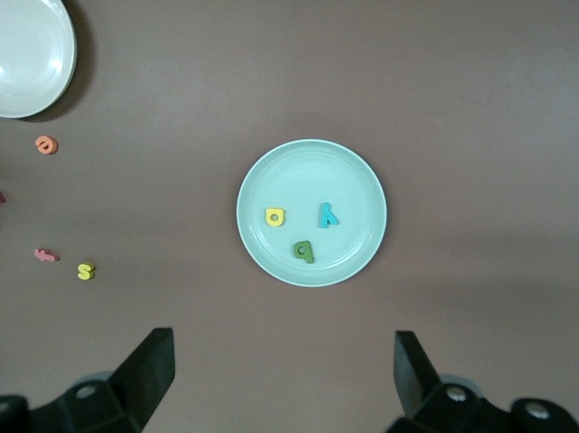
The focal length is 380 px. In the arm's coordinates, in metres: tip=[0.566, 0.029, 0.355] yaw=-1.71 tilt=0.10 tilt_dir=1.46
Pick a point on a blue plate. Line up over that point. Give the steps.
Blue plate: pixel (330, 196)
Going straight down, the gripper lands at: (328, 216)
Offset right in the picture ≈ 0.003 m
Offset up in the picture ≈ 0.026 m
Picture right, in the arm's axes = (cos(yaw), sin(yaw)) = (cos(-1.71), sin(-1.71)) = (-0.139, -0.990)
Picture up, in the arm's axes = (-sin(yaw), cos(yaw)) = (0.990, -0.139)
Move = offset right × picture right + offset up × picture up = 0.003 × (-0.139, -0.990) + 0.026 × (0.990, -0.139) = (0.025, -0.007) m
Target = tip + move = (0.566, 0.029) + (0.025, -0.007) = (0.591, 0.022) m
Length of the move = √(0.025² + (-0.007)²) = 0.026 m
Lined up before the move (within 0.02 m)? 0.026 ≥ 0.02, so no
